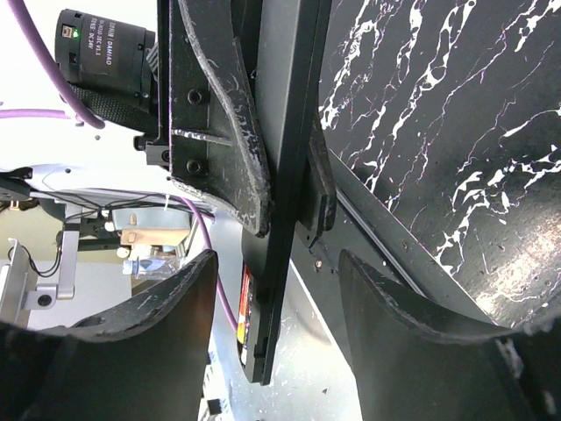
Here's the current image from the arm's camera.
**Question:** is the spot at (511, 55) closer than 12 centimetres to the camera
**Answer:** No

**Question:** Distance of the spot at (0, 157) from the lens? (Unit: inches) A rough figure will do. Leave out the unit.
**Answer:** 13

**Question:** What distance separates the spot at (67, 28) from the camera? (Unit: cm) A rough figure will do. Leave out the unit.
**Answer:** 19

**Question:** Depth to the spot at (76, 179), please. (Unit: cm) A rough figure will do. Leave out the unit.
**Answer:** 39

